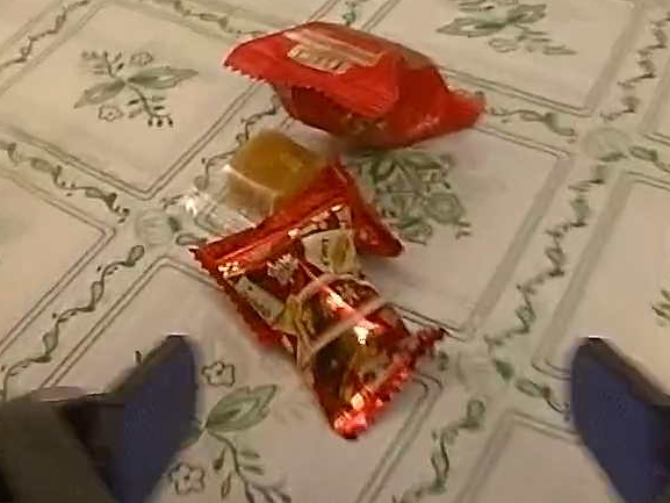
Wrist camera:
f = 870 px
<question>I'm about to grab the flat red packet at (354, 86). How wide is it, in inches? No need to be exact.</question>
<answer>1 in.</answer>
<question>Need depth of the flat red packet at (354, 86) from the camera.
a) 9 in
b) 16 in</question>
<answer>a)</answer>
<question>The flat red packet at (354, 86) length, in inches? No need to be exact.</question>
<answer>3 in.</answer>
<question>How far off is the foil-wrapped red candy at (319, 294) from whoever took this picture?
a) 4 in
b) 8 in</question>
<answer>b)</answer>
